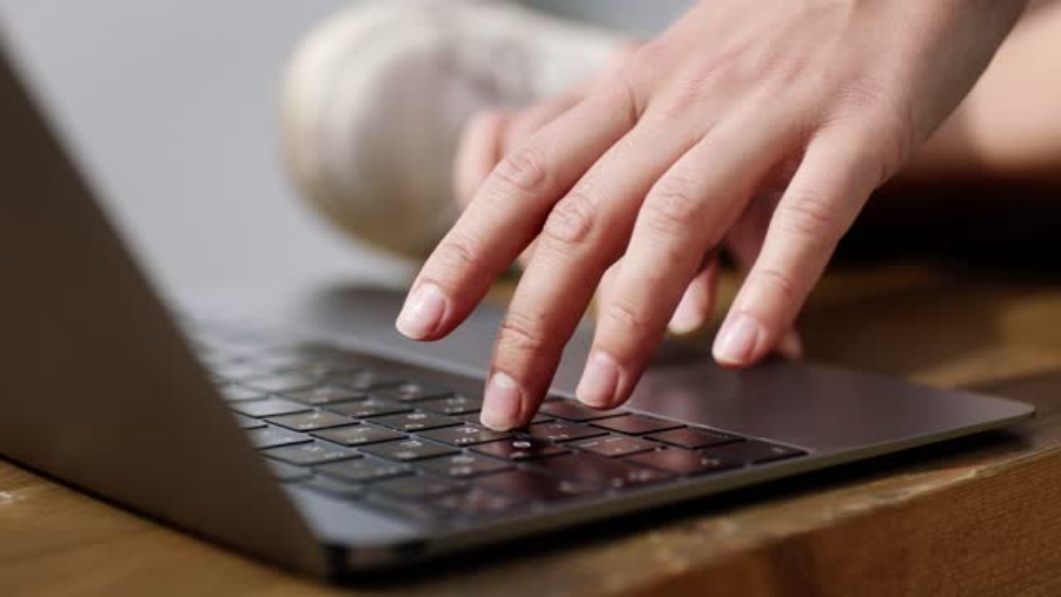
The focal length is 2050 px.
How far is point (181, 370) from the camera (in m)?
0.536
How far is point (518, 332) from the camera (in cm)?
68.8
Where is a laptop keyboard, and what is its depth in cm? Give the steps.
Pixel: (441, 436)
Edges: (227, 402), (794, 456)
Span in pixels = sqrt((794 - 227)^2 + (456 - 402)^2) = 570 px
Actual span: about 18.0 cm
Depth = focal length * actual span / span in pixels = 2050 * 18.0 / 570 = 64.7 cm
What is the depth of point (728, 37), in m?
0.777
